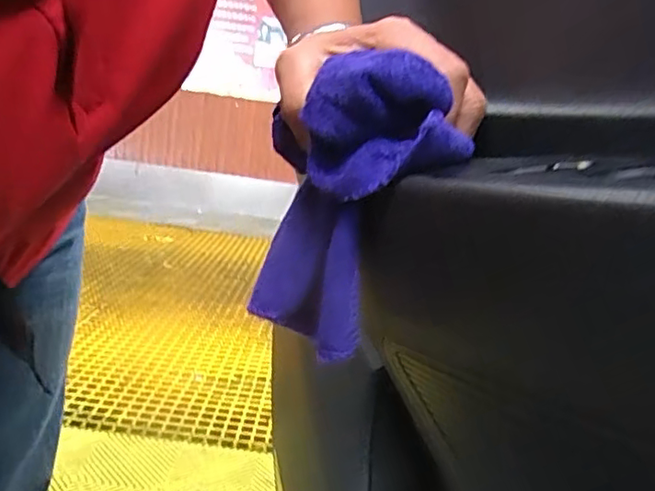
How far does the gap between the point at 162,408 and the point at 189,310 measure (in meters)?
0.844

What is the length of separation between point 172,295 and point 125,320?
300 mm

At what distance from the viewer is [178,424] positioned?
1677 millimetres

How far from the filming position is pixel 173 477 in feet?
4.771

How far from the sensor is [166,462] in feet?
4.951

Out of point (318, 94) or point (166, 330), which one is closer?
point (318, 94)

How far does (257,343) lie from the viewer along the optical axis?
7.422ft

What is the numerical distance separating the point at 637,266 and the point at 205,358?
1976 mm

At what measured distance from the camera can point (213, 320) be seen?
8.037 feet

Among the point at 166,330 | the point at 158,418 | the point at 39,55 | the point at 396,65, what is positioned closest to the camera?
the point at 39,55

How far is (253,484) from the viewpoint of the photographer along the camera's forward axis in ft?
4.648

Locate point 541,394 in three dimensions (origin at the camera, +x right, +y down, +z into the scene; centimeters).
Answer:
(11.3, 7.9, 31.6)

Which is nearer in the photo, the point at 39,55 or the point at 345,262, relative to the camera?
the point at 39,55

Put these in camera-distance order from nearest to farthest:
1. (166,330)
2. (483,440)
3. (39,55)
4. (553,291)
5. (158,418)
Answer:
(39,55), (553,291), (483,440), (158,418), (166,330)

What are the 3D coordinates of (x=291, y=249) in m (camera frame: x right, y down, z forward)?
(-0.018, 0.002, 0.295)

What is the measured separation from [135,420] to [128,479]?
25.9 centimetres

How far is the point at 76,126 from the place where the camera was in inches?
10.05

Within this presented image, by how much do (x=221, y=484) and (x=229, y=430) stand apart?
9.58 inches

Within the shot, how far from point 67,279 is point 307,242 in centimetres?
41.5

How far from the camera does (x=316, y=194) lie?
0.292 metres

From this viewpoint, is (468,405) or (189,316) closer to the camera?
(468,405)

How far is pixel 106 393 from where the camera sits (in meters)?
1.819

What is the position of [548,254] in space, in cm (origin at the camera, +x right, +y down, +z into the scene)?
(11.5, 0.5, 30.9)
